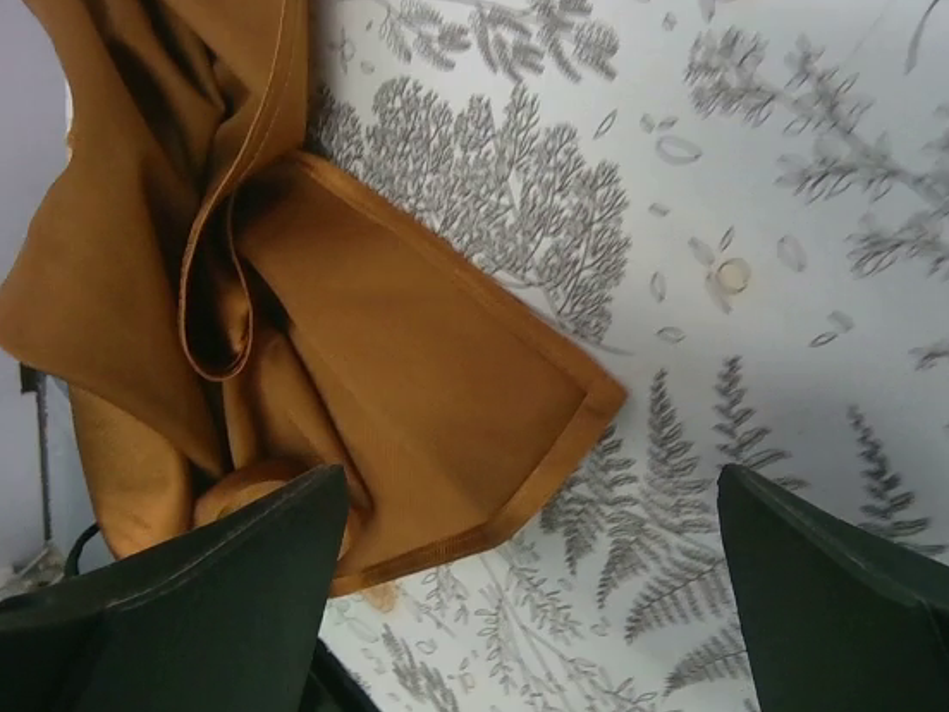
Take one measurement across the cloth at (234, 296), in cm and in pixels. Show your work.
Actual size ≈ 19.6 cm
Edges: (67, 78), (438, 563)
Apparent size = √((438 - 67)² + (563 - 78)²) = 611 px
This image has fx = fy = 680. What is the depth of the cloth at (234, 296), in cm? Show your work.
Depth = focal length × actual size / apparent size = 680 × 19.6 / 611 = 21.8 cm
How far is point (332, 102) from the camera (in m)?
0.23
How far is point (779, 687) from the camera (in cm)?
11.1
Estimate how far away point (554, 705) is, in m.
0.23
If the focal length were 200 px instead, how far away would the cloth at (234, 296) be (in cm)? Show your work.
Depth = focal length × actual size / apparent size = 200 × 19.6 / 611 = 6.4 cm
